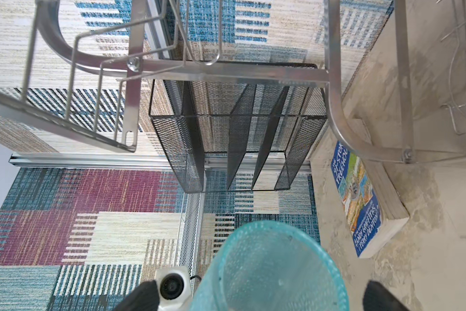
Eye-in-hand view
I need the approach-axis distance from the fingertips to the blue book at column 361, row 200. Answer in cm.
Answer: 26.3 cm.
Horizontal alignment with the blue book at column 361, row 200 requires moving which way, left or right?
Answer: Confirmed: right.
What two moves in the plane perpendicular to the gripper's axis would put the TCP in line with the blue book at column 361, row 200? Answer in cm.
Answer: Go 17.2 cm to the right and 14.7 cm down.
